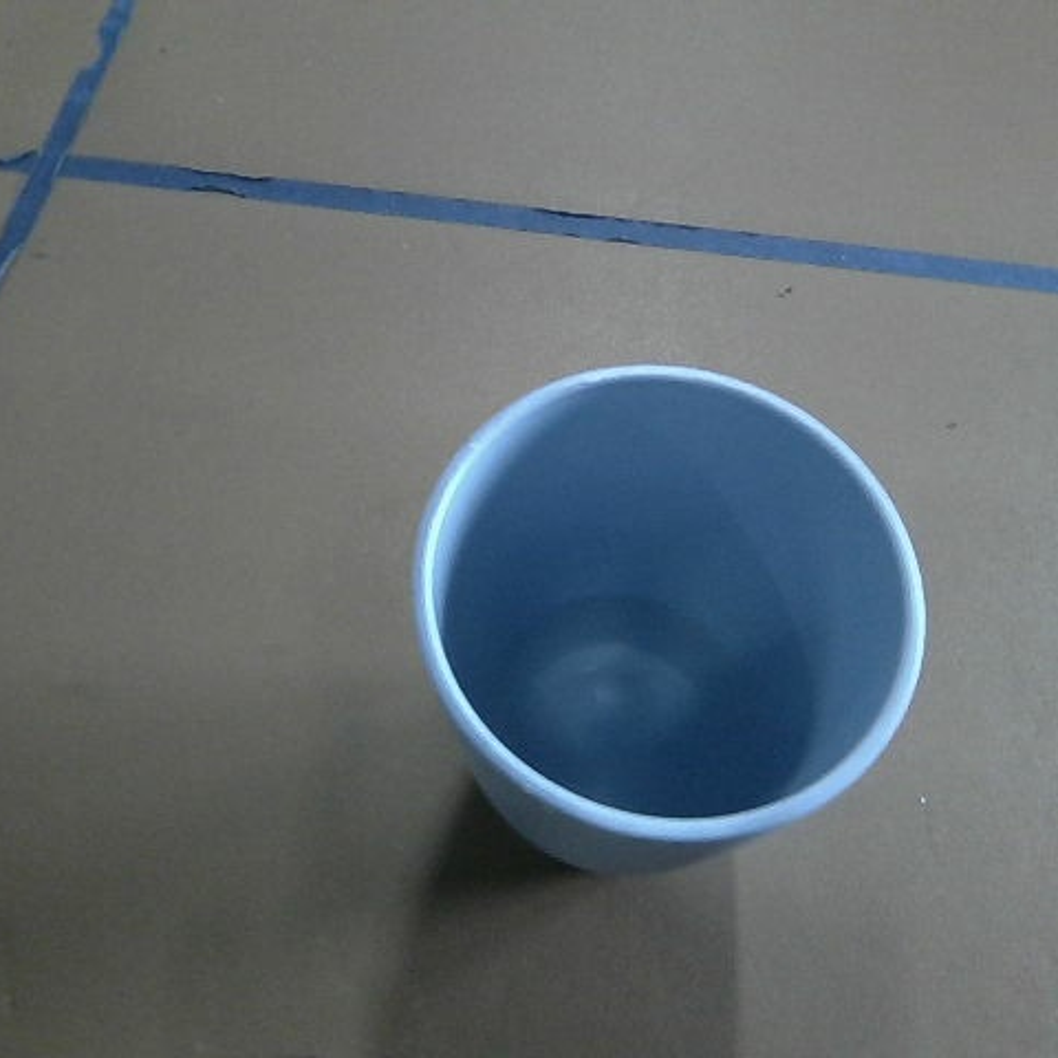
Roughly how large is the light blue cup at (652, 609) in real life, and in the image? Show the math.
True size: about 7.7 cm
Endpoints: (441, 698), (895, 509)
Apparent size = sqrt((895 - 441)^2 + (698 - 509)^2) = 492 px
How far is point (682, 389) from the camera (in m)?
0.176
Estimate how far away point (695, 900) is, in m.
0.235
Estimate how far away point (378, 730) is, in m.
0.250
